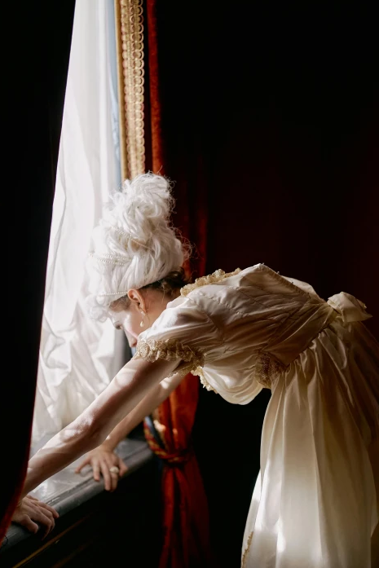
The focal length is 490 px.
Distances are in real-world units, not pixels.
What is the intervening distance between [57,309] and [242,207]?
0.91 m

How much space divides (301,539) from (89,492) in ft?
1.79

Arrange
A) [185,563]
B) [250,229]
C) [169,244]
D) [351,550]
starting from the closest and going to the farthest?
[351,550] < [169,244] < [185,563] < [250,229]

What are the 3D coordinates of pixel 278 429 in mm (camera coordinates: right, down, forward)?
(207, 338, 1148)

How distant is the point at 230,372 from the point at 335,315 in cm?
30

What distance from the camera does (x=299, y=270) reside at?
2080mm

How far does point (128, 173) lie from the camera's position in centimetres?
152

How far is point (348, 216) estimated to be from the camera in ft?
6.51

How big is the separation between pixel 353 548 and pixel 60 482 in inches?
29.0

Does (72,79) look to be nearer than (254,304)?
No

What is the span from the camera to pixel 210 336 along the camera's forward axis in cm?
106

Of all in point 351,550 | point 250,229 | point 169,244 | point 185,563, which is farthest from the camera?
point 250,229

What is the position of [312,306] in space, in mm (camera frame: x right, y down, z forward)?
(302, 54, 1211)

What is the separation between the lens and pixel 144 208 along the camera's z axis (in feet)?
4.18

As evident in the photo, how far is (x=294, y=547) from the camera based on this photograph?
1.07 meters

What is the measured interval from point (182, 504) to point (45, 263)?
102cm

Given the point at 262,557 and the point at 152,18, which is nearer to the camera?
the point at 262,557

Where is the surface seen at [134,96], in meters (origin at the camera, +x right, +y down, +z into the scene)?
(-0.17, -0.57, 1.49)

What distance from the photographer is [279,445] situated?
115 centimetres

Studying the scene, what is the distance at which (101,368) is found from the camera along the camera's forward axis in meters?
1.56

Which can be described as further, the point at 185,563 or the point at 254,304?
the point at 185,563

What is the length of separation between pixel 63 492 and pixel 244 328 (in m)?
0.63

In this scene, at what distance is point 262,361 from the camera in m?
1.18
